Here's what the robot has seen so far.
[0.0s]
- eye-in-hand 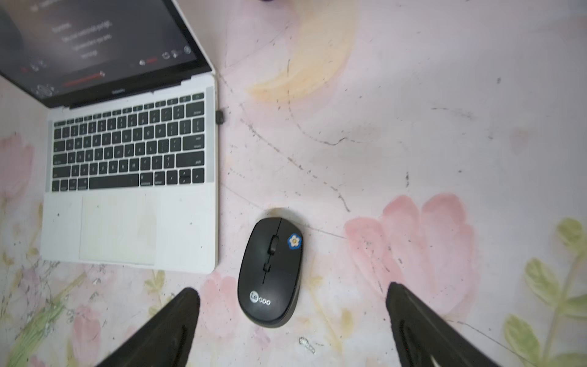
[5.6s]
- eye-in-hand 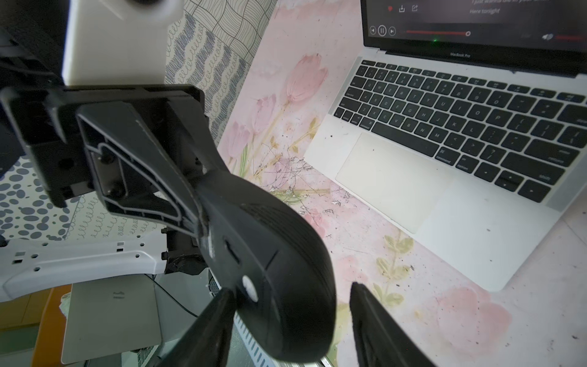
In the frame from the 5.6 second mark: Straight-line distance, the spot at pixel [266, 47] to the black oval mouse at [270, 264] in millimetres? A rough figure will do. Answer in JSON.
{"value_mm": 646}

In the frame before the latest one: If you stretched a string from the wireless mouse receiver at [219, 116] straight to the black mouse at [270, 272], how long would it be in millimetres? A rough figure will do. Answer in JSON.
{"value_mm": 166}

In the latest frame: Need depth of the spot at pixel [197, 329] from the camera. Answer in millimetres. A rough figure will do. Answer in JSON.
{"value_mm": 68}

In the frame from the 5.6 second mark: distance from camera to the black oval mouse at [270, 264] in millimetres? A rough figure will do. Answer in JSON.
{"value_mm": 67}

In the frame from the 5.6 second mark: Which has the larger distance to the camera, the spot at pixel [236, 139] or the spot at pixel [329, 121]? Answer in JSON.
{"value": "spot at pixel [236, 139]"}

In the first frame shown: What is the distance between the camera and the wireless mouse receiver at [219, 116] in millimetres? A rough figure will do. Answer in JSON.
{"value_mm": 235}

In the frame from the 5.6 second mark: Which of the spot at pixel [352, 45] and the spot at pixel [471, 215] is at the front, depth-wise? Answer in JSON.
{"value": "spot at pixel [471, 215]"}

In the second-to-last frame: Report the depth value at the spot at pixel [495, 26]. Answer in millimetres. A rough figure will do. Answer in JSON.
{"value_mm": 175}

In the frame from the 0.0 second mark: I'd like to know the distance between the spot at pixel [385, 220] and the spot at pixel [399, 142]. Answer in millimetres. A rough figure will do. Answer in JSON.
{"value_mm": 68}

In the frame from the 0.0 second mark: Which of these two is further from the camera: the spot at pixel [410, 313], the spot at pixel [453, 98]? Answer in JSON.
{"value": "spot at pixel [453, 98]"}

